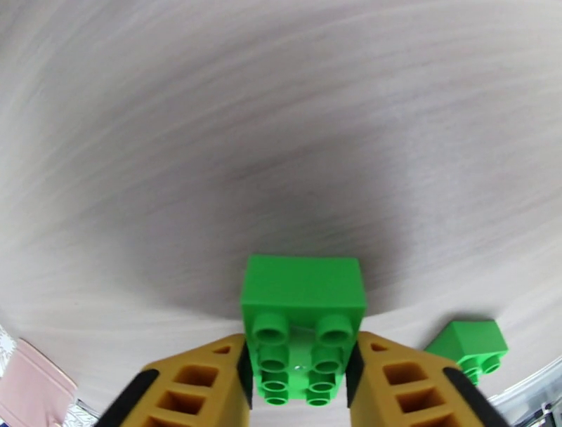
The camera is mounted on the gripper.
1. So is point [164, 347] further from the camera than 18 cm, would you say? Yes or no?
No
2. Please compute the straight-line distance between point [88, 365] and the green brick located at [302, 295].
19.5 cm
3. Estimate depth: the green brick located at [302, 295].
7.0 cm
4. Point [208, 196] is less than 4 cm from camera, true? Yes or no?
No
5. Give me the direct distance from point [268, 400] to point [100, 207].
9.0 cm
